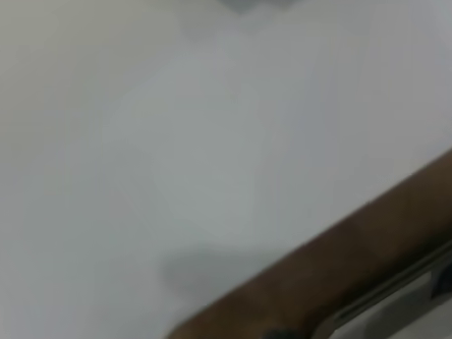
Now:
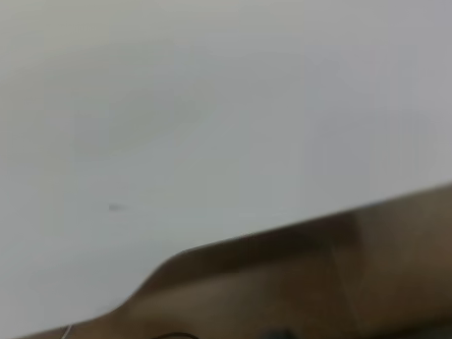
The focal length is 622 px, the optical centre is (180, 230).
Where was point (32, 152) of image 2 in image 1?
[22, 319]
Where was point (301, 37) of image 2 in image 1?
[211, 145]
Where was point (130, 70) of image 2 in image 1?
[79, 221]
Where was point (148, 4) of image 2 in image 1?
[73, 160]
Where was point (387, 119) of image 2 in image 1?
[307, 190]
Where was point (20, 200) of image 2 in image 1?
out of view
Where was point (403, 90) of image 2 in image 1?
[311, 161]
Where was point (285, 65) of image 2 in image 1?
[206, 173]
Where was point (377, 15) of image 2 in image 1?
[267, 106]
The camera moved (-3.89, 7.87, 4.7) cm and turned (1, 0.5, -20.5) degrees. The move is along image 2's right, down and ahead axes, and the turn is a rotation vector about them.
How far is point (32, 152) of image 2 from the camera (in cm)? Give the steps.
Match in image 1: (22, 319)
Lens distortion: small
Without the rotation = (22, 319) rotated by (-1, -0.5, 20.5) degrees = (-7, 268)
Shift in y = 268 − 152 = 116 px
Pixels from centre = 268 − 230 = 38 px
Depth = (focal length × move down − pixels from centre × move ahead) / shift = (622 × 7.87 − 38 × 4.7) / 116 = (4895.14 − 178.6) / 116 = 4716.54 / 116 = 40.7 cm
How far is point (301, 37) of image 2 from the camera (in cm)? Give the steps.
Match in image 1: (211, 145)
Lens distortion: small
Without the rotation = (211, 145) rotated by (-1, -0.5, 20.5) degrees = (231, 171)
Shift in y = 171 − 37 = 134 px
Pixels from centre = 171 − 230 = -59 px
Depth = (focal length × move down − pixels from centre × move ahead) / shift = (622 × 7.87 − (-59) × 4.7) / 134 = (4895.14 − (-277.3)) / 134 = 5172.44 / 134 = 38.6 cm
